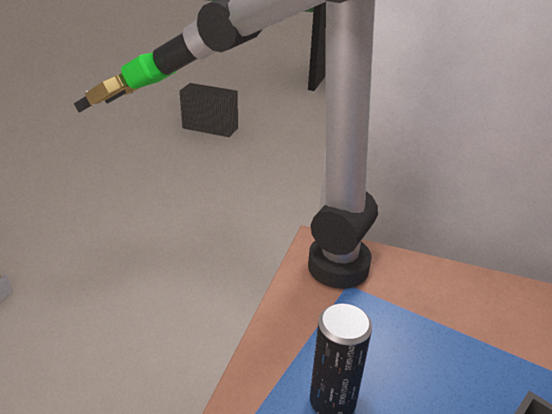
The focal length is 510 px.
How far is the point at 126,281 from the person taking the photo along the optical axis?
69.10 inches

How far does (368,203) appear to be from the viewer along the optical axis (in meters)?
0.703

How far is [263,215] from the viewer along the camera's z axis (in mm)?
2101

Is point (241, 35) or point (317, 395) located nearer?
point (317, 395)

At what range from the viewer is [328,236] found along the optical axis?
69.3 cm

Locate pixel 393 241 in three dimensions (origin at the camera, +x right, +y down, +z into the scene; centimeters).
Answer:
(23.7, 6.9, 103.4)

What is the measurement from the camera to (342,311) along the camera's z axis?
1.681 feet

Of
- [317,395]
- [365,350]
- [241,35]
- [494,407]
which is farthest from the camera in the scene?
[241,35]

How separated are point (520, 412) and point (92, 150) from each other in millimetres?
2335

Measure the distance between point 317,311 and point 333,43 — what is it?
1.145 feet

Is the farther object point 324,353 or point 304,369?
point 304,369

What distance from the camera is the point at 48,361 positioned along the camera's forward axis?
147.1 cm

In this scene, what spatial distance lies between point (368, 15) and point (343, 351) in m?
0.352

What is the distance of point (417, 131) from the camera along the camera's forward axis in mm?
892

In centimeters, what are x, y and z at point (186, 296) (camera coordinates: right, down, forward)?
(-30.1, 30.1, 170.7)

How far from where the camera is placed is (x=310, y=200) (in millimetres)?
2207

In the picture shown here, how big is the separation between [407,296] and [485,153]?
31.6cm

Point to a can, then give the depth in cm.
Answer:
[339,359], 49.7 cm
